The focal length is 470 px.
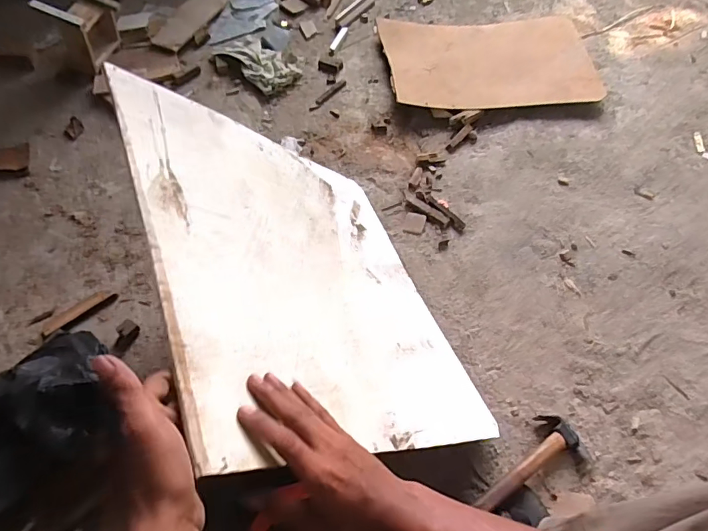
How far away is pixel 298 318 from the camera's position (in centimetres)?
55.7

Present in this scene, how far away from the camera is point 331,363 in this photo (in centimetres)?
54.2

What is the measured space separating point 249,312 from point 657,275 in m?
0.827

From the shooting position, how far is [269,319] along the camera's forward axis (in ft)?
1.717

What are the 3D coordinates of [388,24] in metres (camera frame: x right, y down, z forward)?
(0.096, -0.680, 1.329)

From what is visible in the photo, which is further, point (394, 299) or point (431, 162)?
point (431, 162)

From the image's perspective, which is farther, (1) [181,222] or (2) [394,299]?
(2) [394,299]

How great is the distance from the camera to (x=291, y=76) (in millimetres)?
1235

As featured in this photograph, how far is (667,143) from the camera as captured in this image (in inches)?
43.59

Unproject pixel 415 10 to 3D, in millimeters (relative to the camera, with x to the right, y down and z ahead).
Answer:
(185, -767, 1419)

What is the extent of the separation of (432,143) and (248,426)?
903 millimetres

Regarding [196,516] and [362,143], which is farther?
[362,143]

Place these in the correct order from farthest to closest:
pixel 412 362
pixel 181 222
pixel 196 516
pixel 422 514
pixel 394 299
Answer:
pixel 394 299
pixel 412 362
pixel 181 222
pixel 422 514
pixel 196 516

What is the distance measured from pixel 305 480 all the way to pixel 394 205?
73.4 centimetres

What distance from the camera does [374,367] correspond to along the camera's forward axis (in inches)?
23.80

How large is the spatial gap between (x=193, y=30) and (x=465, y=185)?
868 mm

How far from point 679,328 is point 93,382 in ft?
3.317

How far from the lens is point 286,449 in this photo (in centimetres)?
38.6

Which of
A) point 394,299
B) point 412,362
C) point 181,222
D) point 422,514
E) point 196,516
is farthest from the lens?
point 394,299

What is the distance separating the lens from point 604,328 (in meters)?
0.883

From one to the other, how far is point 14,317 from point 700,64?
1704 mm

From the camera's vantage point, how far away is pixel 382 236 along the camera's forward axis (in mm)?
958

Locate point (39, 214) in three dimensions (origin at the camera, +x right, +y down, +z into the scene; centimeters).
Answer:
(-67.7, -11.1, 101.5)
